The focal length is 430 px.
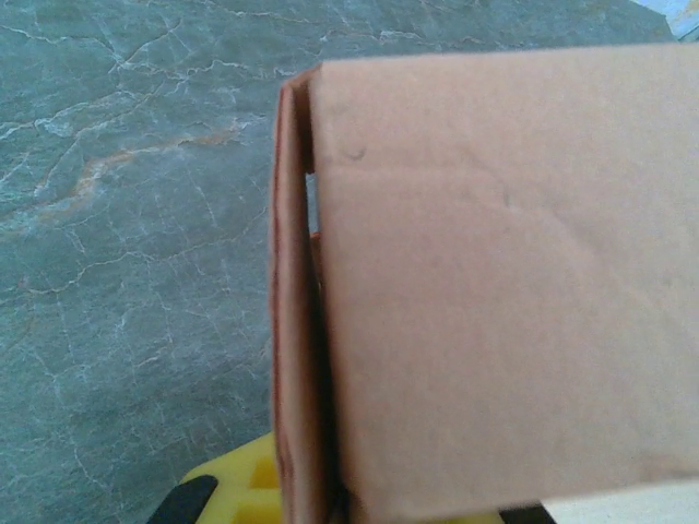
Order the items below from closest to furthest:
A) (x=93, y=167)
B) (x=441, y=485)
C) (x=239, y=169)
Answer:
(x=441, y=485) → (x=93, y=167) → (x=239, y=169)

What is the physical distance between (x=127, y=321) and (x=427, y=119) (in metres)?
0.16

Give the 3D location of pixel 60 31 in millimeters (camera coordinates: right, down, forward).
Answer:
(-133, -108, 199)

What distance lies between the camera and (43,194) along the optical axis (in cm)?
17.6

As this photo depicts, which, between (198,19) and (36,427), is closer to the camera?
(36,427)

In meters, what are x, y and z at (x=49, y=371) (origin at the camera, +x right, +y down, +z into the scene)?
(-0.111, 0.041, 0.160)

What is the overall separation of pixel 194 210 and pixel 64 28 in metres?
0.10

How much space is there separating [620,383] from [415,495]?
1.06 inches

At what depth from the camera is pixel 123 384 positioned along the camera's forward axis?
0.17 metres

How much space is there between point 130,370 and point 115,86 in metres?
0.13

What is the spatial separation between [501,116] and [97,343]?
0.17 m

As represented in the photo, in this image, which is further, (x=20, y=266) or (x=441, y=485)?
(x=20, y=266)

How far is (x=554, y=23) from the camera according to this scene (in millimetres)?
416

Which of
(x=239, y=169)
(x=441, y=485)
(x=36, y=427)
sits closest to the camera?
(x=441, y=485)

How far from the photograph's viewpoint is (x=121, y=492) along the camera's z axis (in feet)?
0.52

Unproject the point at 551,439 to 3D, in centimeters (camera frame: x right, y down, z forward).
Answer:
(2.3, 1.9, 4.7)

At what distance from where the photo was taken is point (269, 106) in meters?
0.24

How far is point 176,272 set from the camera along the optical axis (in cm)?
19.1

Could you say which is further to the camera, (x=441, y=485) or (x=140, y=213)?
(x=140, y=213)

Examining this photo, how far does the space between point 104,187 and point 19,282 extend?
51 mm

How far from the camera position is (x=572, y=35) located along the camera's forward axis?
1.398ft

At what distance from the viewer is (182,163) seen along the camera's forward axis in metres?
0.21

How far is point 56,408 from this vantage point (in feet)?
0.52
